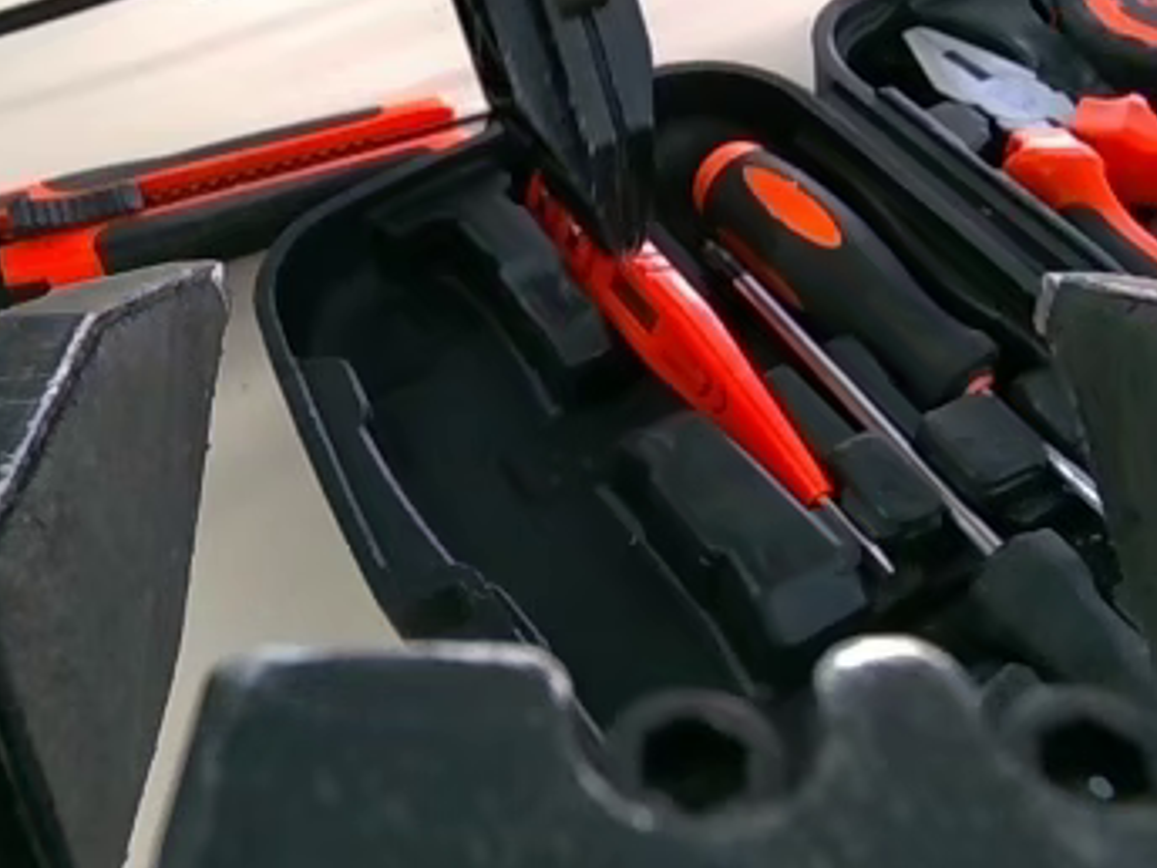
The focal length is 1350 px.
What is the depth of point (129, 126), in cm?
35.6
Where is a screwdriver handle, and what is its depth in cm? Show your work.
Position in the image: (792, 233)
Edge pixels: (805, 315), (877, 235)
Size in the image = √((877 − 805)² + (315 − 235)²) = 108 px
True size ≈ 2.2 cm
Depth = focal length × true size / size in the image = 1350 × 2.2 / 108 = 27.5 cm
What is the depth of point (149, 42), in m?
0.384
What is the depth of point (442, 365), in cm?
27.4
